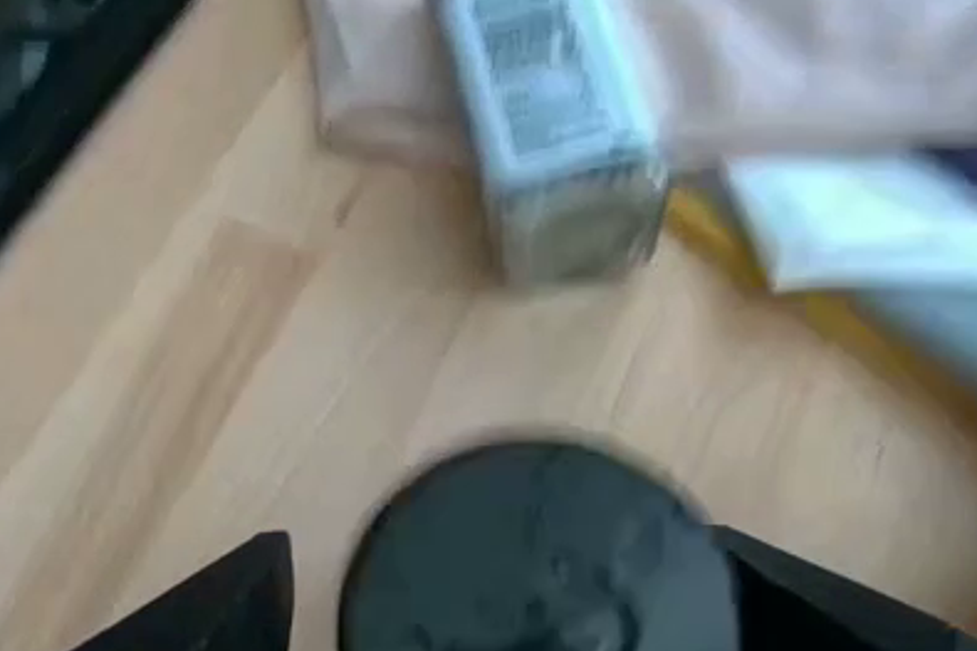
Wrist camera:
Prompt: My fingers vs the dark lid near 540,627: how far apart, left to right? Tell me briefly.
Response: 0.3 centimetres to the right or so.

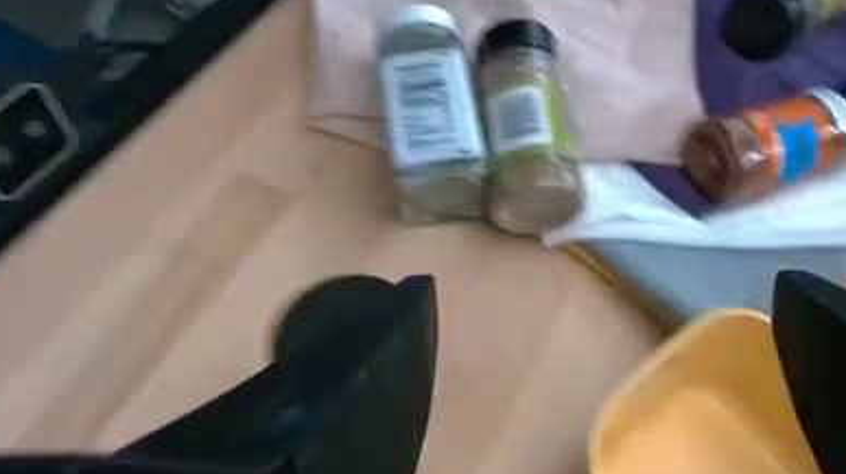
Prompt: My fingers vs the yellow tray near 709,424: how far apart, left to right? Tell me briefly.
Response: 6.8 centimetres to the right or so.

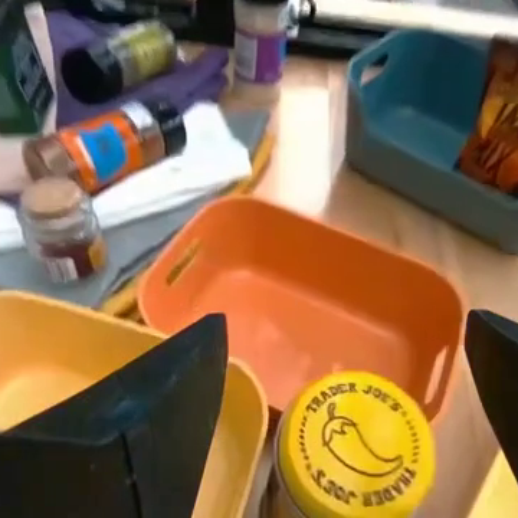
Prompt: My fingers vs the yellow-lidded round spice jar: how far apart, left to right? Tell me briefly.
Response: 0.9 centimetres to the right or so.

